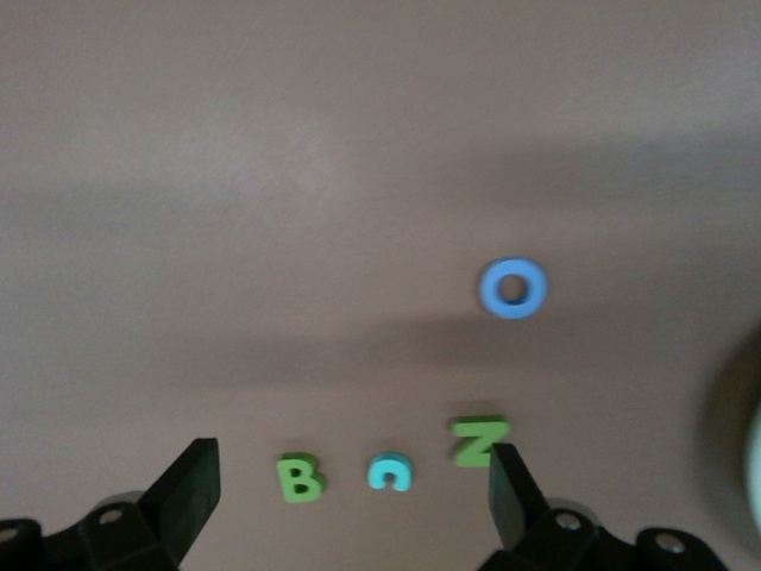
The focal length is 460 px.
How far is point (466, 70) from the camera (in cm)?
22.9
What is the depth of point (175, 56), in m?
0.240
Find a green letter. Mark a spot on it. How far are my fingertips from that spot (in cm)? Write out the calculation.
Where the fingertips would meet: pixel (355, 464), depth ≈ 16.4 cm
Green letter: pixel (302, 484), depth ≈ 29.9 cm
Ahead = object depth - fingertip depth = 29.9 - 16.4 = 13.5 cm
Right of the fingertips ≈ -4.3 cm
Down from the fingertips ≈ 6.4 cm
Straight-line distance = sqrt(ahead^2 + right^2 + down^2) = sqrt(13.5^2 + (-4.3)^2 + 6.4^2) = 15.5 cm
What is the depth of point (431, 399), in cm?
27.5
